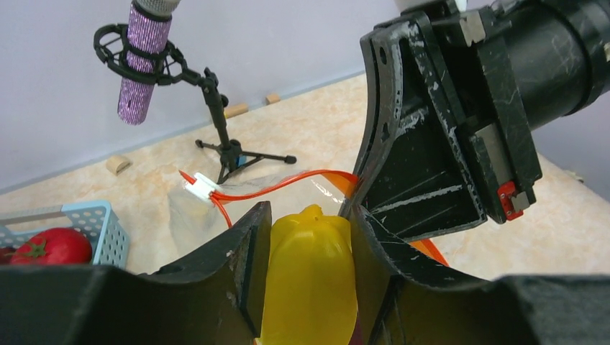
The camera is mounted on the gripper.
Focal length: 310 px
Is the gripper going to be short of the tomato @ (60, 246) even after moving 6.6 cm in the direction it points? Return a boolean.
True
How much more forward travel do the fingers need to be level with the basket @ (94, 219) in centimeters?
14.7 cm.
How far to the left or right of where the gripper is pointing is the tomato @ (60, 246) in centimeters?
Left by 32.4 cm.
